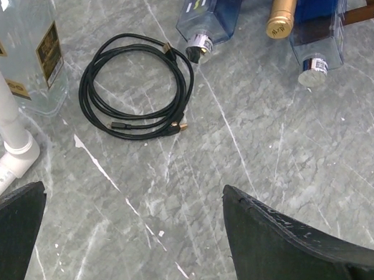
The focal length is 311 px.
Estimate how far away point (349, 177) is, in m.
0.437
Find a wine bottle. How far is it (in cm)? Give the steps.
Pixel: (281, 10)
Edge pixels: (272, 7), (294, 11)
Span in the image = sqrt((294 - 272)^2 + (11 - 7)^2) = 22 px
Actual span ≈ 2.5 cm
Depth = focal length * actual span / span in the image = 311 * 2.5 / 22 = 35.3 cm
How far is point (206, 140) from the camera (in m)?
0.440
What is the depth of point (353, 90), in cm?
49.6
